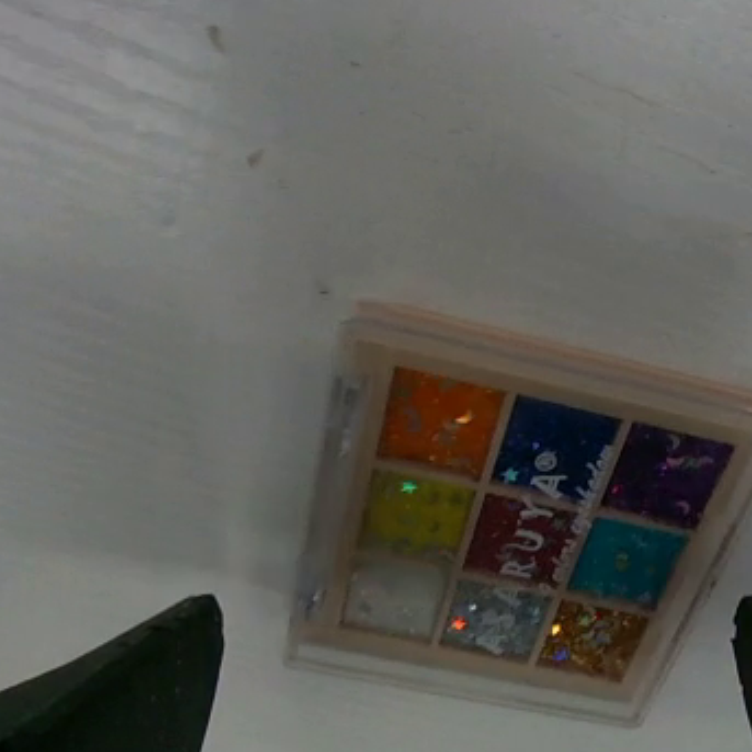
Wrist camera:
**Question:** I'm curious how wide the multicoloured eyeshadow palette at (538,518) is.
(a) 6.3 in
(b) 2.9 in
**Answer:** (b) 2.9 in

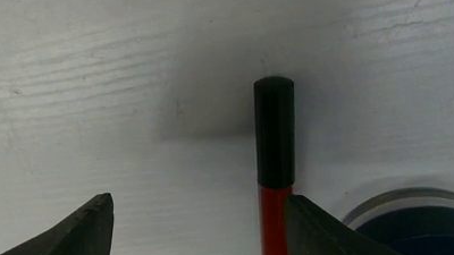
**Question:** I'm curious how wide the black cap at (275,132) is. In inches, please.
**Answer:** 0.5 in

